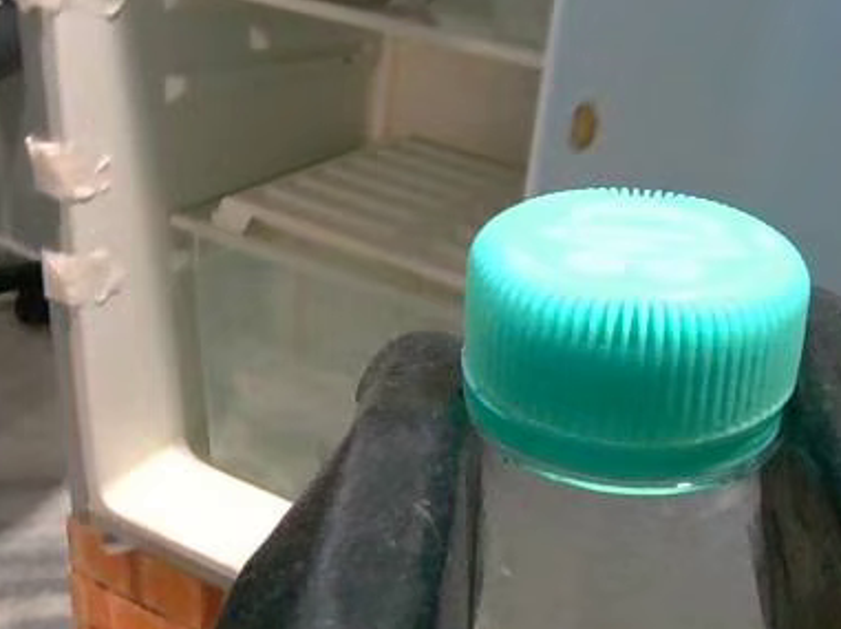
<question>Give your best guess for how wide the green cap near (634, 318) is.
A) 45 millimetres
B) 17 millimetres
C) 27 millimetres</question>
<answer>C</answer>
